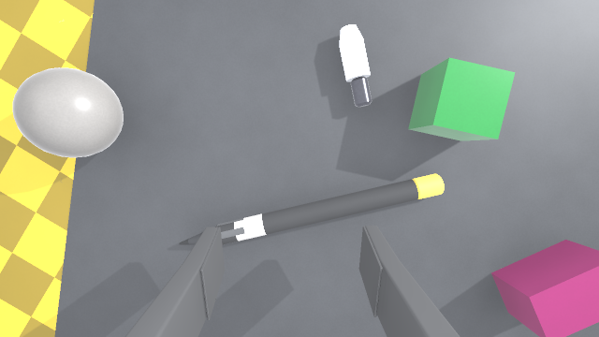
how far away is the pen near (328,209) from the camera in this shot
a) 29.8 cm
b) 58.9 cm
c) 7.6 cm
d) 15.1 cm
d
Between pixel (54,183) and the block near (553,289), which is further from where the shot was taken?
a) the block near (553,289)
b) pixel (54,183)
b
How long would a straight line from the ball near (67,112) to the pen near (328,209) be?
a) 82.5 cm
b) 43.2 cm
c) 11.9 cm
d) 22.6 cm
c
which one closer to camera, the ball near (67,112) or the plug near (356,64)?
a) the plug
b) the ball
b
